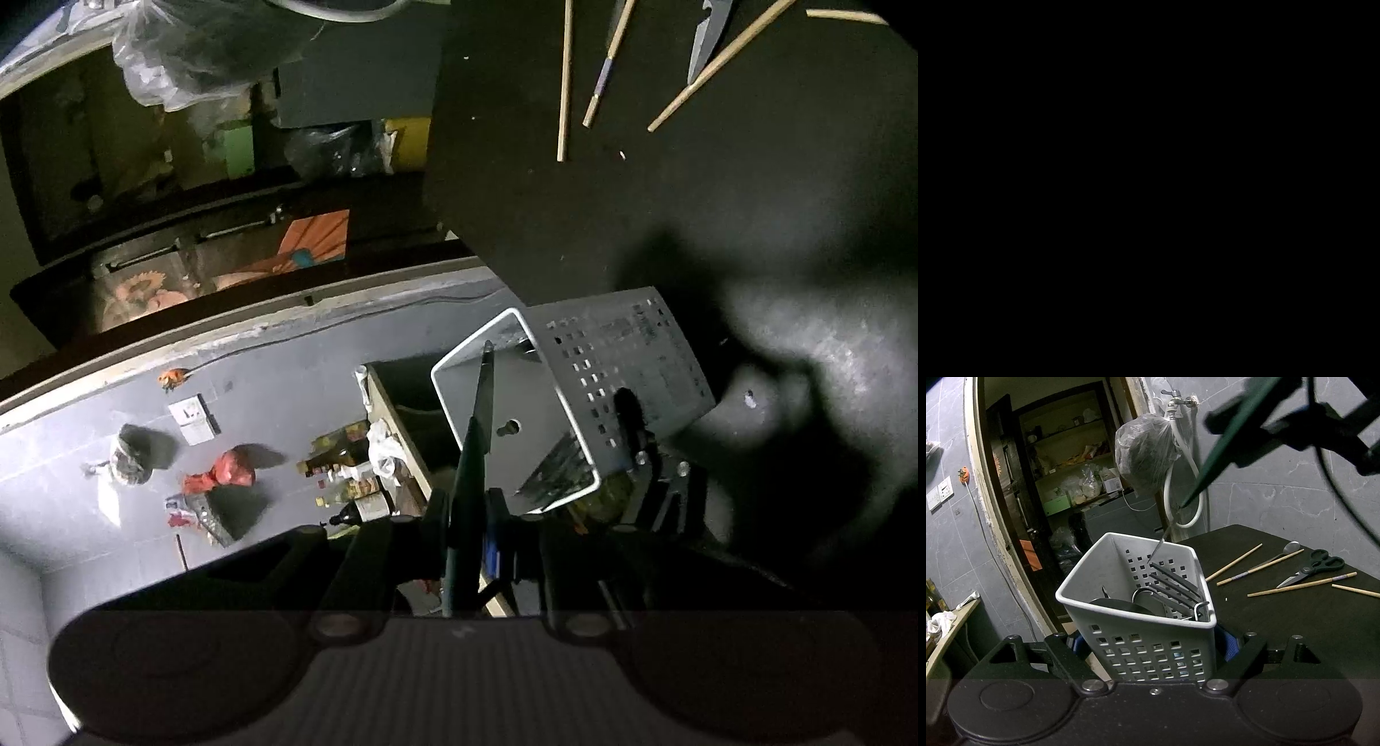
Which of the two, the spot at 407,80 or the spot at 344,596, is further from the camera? the spot at 407,80
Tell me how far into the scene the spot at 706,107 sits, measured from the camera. 19.9 cm
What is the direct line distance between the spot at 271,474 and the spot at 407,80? 131.6 cm
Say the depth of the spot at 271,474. 134.2 cm
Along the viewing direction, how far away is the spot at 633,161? 27.3 cm
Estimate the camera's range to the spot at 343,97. 89.5 cm
